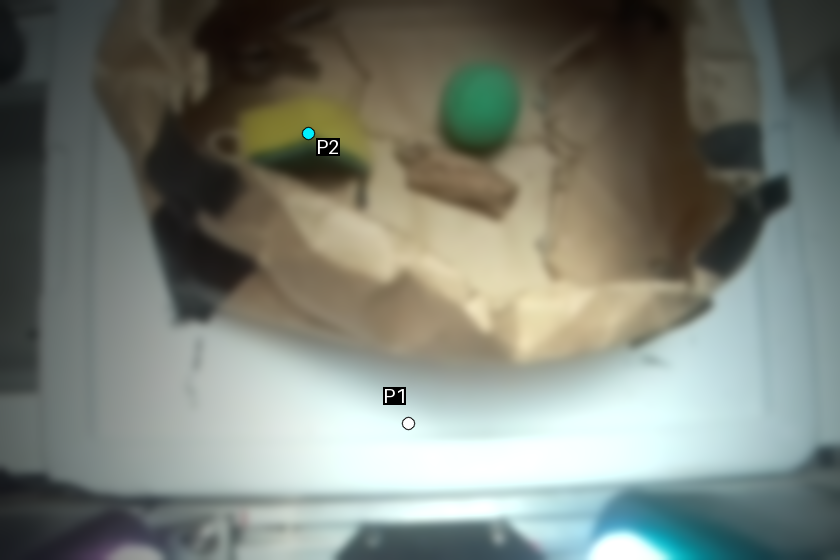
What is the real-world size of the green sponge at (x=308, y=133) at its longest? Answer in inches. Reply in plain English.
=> Around 2.6 inches, longest side.
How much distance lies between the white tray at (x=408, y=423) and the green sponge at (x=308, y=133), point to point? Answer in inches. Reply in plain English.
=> I get 5.9 inches.
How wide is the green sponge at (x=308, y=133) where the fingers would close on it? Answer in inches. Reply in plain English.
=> That'd be about 1.4 inches.
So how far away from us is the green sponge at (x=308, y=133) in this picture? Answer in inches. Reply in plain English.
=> The green sponge at (x=308, y=133) sits about 10.3 inches away.
